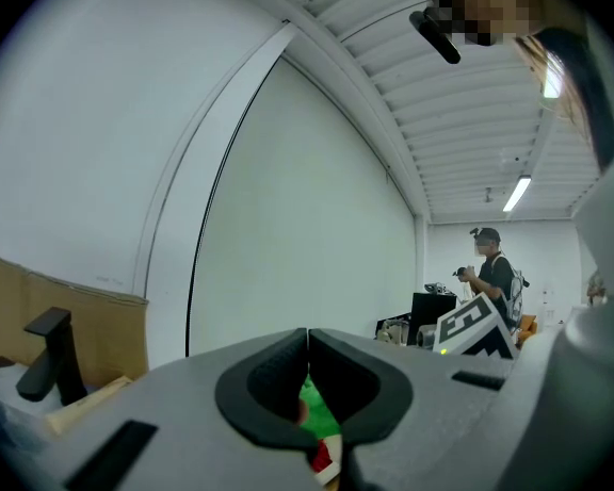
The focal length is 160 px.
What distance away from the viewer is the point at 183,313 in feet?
0.98

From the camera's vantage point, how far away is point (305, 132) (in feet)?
3.05

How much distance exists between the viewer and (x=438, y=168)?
7.366 ft

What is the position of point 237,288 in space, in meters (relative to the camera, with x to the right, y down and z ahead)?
(-0.281, 0.170, 0.602)

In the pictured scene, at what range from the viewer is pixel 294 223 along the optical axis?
83.6 cm

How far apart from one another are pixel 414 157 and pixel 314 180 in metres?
2.36

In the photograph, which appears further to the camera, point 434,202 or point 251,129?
point 434,202

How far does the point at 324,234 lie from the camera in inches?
39.56

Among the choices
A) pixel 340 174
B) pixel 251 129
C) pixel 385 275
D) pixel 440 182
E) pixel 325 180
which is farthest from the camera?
pixel 440 182

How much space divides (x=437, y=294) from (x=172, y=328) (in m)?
1.79

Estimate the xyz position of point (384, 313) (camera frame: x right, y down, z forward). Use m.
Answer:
(0.942, 0.829, 1.741)

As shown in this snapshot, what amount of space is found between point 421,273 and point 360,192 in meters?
2.79

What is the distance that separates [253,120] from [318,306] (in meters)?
1.08

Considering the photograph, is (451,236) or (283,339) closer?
(283,339)

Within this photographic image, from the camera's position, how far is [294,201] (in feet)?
2.76

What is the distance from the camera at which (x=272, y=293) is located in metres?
0.71

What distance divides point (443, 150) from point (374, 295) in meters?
2.47

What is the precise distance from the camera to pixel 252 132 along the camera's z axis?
668 millimetres

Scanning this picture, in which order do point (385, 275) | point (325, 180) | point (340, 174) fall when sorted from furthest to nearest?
point (385, 275), point (340, 174), point (325, 180)

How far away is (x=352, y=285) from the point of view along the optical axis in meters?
1.23

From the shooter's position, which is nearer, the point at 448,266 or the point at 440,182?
the point at 440,182

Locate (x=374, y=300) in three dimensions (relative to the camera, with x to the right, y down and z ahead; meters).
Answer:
(0.706, 0.576, 1.536)

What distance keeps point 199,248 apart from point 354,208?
1155 millimetres
